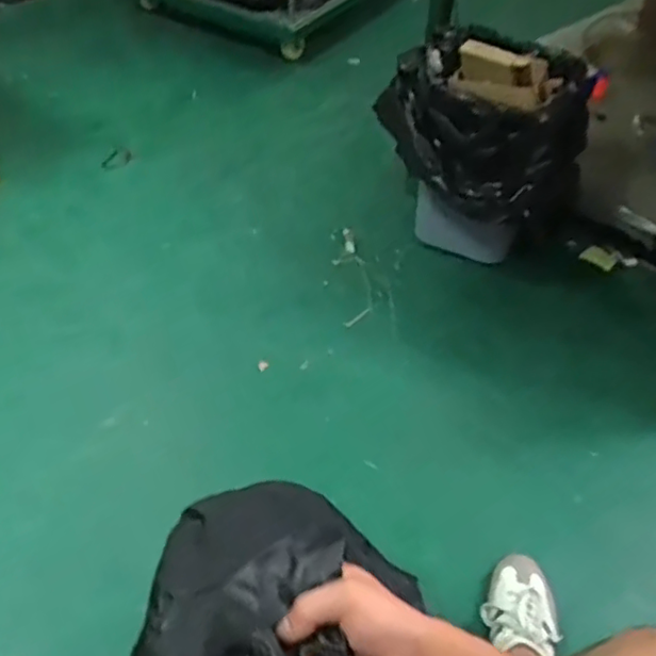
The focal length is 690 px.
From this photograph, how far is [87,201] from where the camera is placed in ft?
5.193

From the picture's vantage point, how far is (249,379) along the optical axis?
1.290 metres

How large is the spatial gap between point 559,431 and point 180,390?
672 millimetres

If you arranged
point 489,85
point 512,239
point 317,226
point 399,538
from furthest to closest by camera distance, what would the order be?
point 317,226 > point 512,239 > point 489,85 > point 399,538

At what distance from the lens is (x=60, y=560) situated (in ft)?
3.409

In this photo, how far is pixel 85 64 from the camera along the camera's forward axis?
6.399ft

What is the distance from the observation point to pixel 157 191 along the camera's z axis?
65.46 inches

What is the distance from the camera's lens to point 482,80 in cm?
126.6

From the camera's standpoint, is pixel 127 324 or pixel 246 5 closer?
pixel 127 324

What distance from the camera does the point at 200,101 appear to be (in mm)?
1927

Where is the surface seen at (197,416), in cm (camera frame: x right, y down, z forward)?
(-22.5, 15.4, 119.0)

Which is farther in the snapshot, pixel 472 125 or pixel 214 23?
pixel 214 23

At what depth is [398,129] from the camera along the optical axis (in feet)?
4.520

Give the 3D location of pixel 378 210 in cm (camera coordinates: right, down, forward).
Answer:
(12.0, -28.0, 163.7)

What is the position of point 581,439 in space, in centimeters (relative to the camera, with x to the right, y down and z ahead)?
(44.1, 19.3, 119.6)

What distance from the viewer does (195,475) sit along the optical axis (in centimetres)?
112.9

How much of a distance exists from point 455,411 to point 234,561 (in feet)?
2.259

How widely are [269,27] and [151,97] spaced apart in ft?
1.344

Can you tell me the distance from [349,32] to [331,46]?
0.081 m

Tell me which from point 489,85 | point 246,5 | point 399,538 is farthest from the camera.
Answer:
point 246,5

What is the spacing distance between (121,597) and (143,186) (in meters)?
1.005

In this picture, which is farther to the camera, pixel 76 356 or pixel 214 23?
pixel 214 23

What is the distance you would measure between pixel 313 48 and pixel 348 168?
0.674 metres
